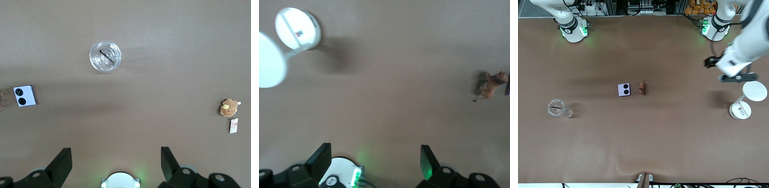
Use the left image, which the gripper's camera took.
Operator: How about the phone at (25, 96), does it exceed 20 cm across? (yes/no)
Robot: no
